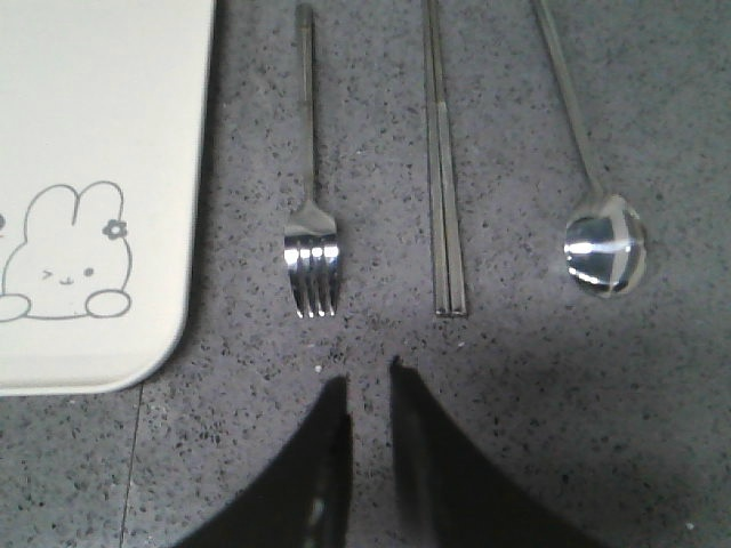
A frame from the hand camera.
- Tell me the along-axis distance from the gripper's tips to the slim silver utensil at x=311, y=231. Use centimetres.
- 14.9 cm
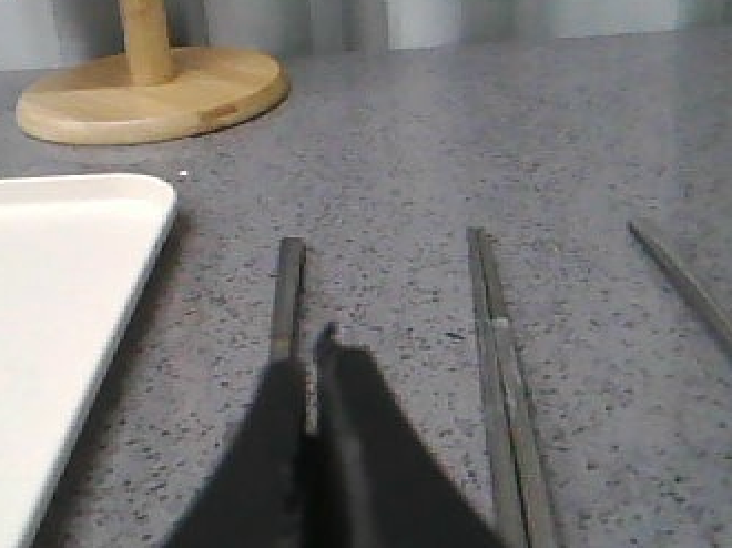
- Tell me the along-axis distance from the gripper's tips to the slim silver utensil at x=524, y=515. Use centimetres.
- 11.9 cm
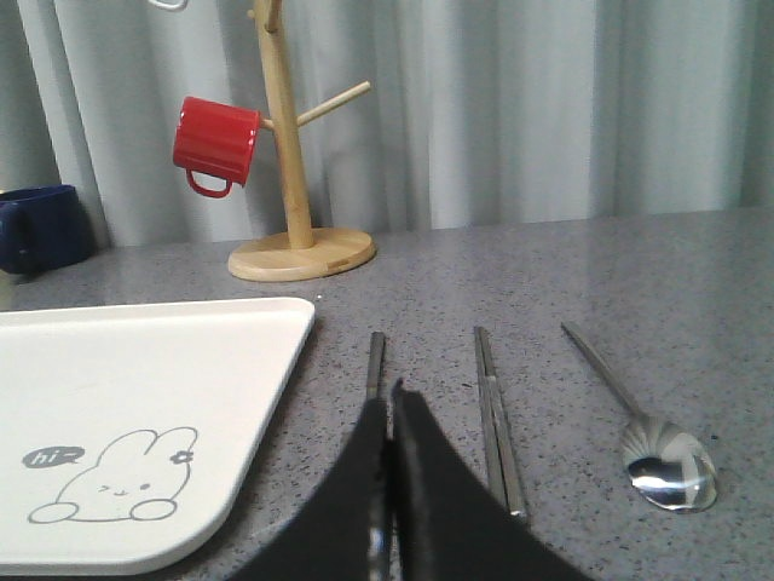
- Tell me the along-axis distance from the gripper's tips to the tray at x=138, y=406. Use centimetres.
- 20.4 cm
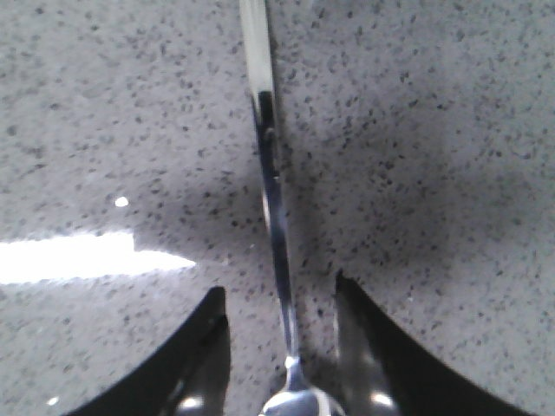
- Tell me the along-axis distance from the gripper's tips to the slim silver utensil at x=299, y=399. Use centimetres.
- 3.1 cm
